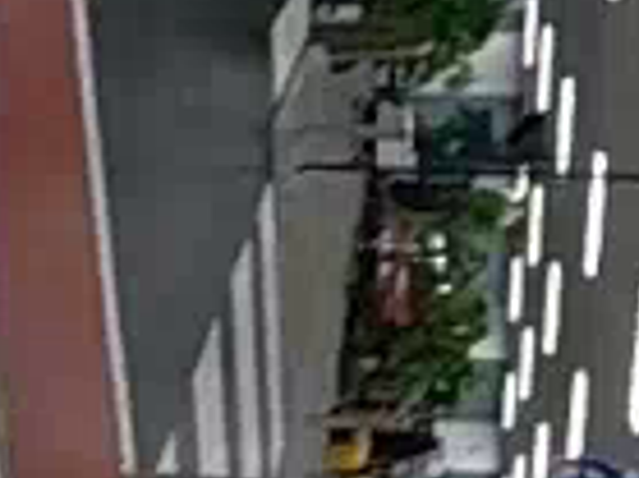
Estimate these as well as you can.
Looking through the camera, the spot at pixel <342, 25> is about 29 feet away.
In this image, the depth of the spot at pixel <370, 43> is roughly 29 feet.
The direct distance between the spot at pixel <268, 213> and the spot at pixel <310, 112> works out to 6 feet.
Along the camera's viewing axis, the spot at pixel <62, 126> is 10 feet out.
